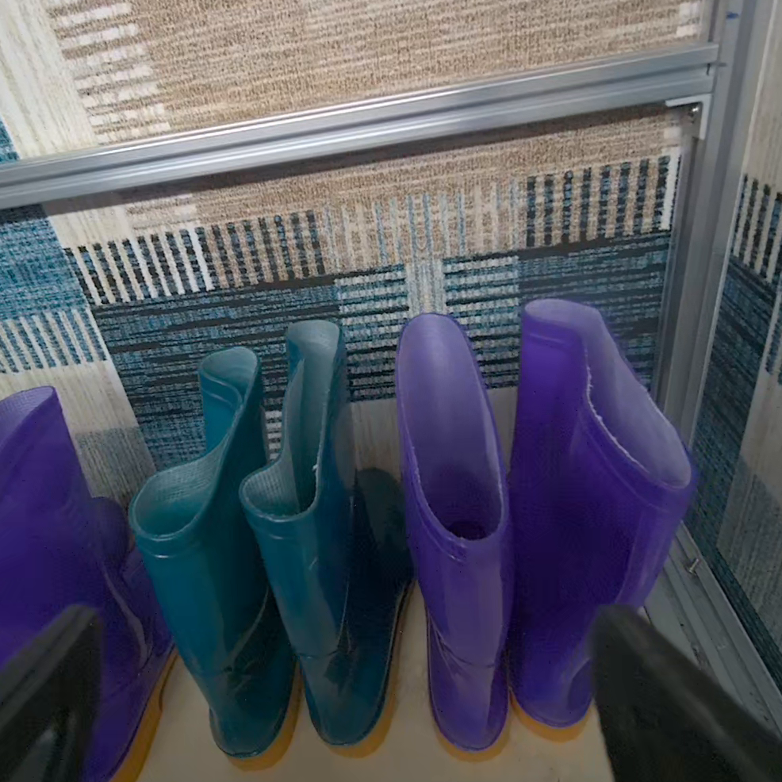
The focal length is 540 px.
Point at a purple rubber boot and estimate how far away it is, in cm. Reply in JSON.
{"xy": [453, 457], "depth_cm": 26.5}
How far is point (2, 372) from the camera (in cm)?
59.4
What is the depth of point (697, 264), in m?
0.443
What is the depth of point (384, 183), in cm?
46.5
